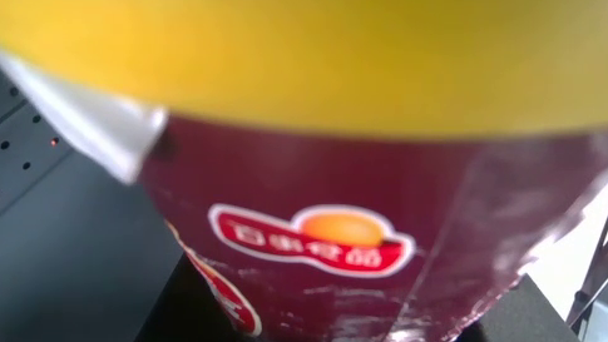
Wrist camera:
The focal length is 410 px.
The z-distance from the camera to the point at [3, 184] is 26cm.
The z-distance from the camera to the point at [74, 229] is 26cm.
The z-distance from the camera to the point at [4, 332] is 23cm.
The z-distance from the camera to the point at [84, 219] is 26cm.
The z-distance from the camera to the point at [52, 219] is 26cm.
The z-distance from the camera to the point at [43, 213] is 26cm.
